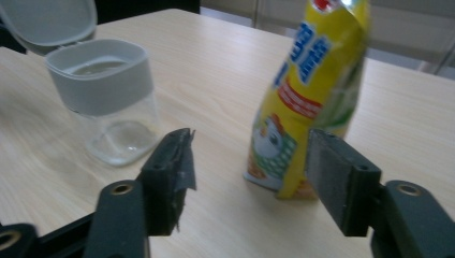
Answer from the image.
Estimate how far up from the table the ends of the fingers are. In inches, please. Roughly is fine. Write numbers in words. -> five inches
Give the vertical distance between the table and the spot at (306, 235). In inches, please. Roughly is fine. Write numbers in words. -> zero inches
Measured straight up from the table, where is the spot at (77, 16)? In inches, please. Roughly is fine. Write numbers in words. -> five inches
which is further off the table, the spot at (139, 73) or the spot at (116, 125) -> the spot at (139, 73)
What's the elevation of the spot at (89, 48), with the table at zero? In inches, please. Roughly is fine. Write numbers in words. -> four inches
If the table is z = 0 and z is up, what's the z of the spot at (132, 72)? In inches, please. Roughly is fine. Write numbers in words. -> four inches
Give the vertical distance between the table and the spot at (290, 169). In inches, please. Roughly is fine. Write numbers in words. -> two inches
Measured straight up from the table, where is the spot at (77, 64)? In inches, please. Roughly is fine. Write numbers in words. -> four inches
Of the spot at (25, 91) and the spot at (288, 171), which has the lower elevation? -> the spot at (25, 91)
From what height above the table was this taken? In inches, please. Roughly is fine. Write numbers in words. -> eight inches
